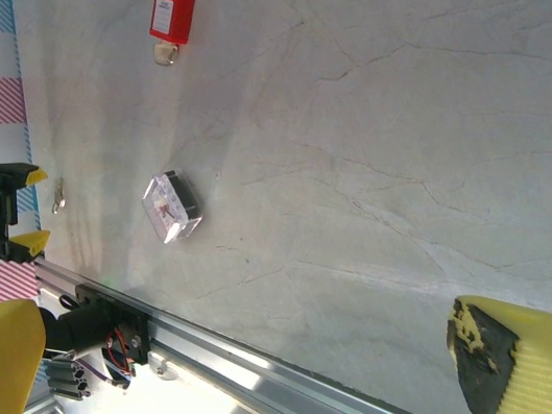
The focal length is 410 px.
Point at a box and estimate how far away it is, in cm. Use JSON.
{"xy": [172, 205], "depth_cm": 40.4}
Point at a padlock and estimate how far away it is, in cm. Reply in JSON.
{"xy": [172, 14], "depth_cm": 37.9}
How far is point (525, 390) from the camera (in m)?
0.07
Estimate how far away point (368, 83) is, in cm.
27.2
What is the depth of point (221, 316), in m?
0.41
